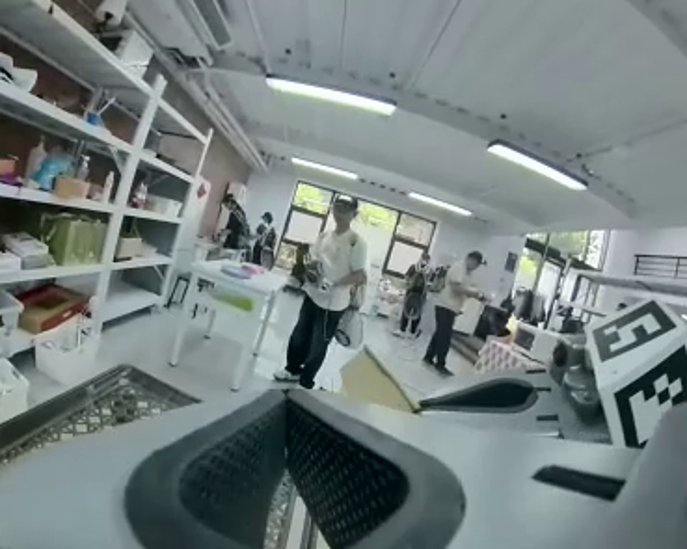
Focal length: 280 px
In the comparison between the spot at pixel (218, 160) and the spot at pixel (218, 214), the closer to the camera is the spot at pixel (218, 160).
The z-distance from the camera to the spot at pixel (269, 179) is 17.2 feet.
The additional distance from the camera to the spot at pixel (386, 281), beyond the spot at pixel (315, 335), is 11.2 feet.
